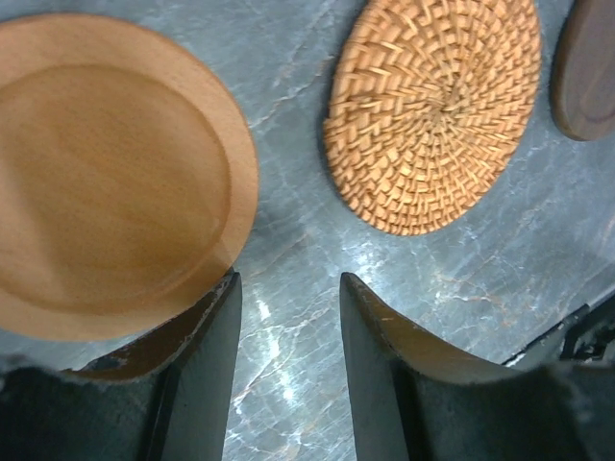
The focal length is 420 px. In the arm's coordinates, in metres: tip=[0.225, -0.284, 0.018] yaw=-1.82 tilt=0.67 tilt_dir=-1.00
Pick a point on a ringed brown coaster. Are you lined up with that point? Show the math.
Ringed brown coaster: at (439, 66)
Going straight down, the gripper lands at: (275, 269)
Offset right in the image: about 0.063 m
Offset up in the image: about 0.072 m
Image right, in the arm's axes = (cos(yaw), sin(yaw)) = (cos(-1.82), sin(-1.82)) = (-0.247, -0.969)
Image up, in the arm's axes = (-sin(yaw), cos(yaw)) = (0.969, -0.247)
Move = offset right * image right + offset up * image up = 0.063 * (-0.247, -0.969) + 0.072 * (0.969, -0.247) = (0.054, -0.079) m
New position = tip + move = (0.225, -0.284) + (0.054, -0.079) = (0.279, -0.363) m
Distance to move = sqrt(0.054^2 + (-0.079)^2) = 0.096 m
Lined up (within 0.02 m)? 0.096 >= 0.02, so no
